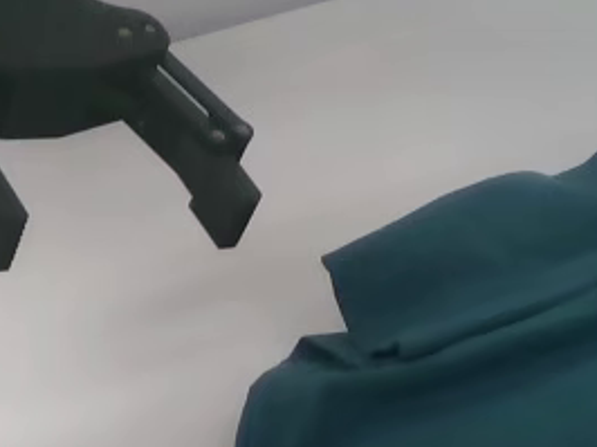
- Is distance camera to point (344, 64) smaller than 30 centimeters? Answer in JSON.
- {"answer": false}
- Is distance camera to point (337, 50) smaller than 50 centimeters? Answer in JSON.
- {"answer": false}
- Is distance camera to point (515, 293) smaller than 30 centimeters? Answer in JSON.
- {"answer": false}
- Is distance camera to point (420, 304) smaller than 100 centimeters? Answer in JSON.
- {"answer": true}
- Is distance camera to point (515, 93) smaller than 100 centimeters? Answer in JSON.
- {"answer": true}
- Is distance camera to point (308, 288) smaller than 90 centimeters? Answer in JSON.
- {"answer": true}
